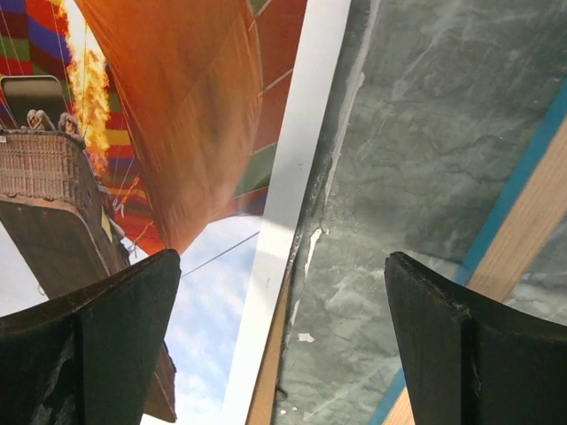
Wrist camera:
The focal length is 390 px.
Which one is more in the foreground, the spot at (40,398) or the spot at (262,30)?
1. the spot at (40,398) 2. the spot at (262,30)
1
Depth-wise, which is further back, the spot at (476,155) or the spot at (299,223)?
1. the spot at (299,223) 2. the spot at (476,155)
1
How far is the spot at (310,104) away from the spot at (143,200)?
1. 0.050 metres 2. 0.012 metres 3. 0.101 metres 4. 0.024 metres
3
Tell me how far into the scene the spot at (310,104) sits, measured from the camera.
1. 0.149 metres 2. 0.271 metres
1
What is the distance between the camera and the spot at (202,346)?
1. 0.221 metres 2. 0.343 metres
1
How far is the spot at (143,200) from where the picture was taken?
1. 0.440 metres 2. 0.198 metres 3. 0.295 metres 4. 0.657 metres
2
